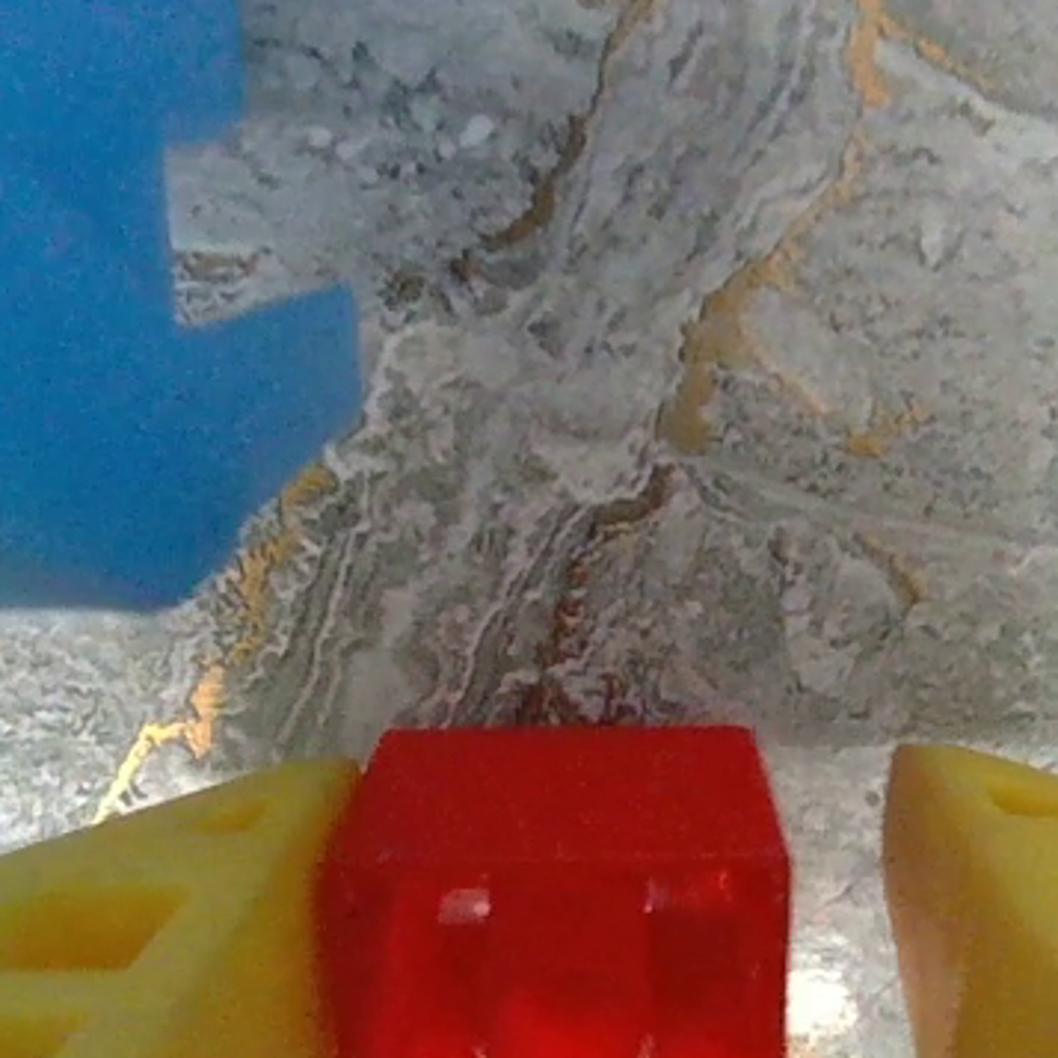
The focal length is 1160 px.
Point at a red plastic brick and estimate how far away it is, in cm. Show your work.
Position in the image: (558, 902)
Endpoints: (321, 903), (786, 903)
Size in the image = 786 − 321 = 465 px
Physical size ≈ 3.1 cm
Depth = focal length × physical size ÷ size in the image = 1160 × 3.1 ÷ 465 = 7.7 cm
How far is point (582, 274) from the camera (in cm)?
9.5
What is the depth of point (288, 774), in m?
0.085
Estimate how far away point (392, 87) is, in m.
0.093
